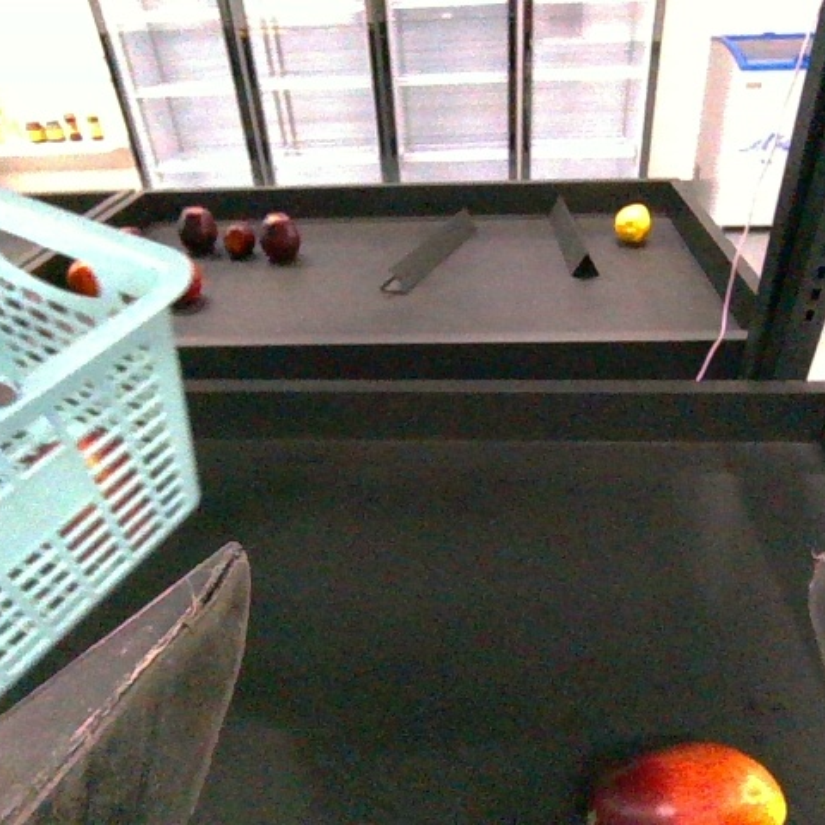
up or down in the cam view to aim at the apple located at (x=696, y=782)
down
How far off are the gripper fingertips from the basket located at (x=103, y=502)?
~390 mm
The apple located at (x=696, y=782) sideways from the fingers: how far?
right 127 mm
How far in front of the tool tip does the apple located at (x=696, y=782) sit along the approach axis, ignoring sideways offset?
~170 mm
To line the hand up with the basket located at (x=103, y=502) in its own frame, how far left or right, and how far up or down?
left 233 mm and down 180 mm
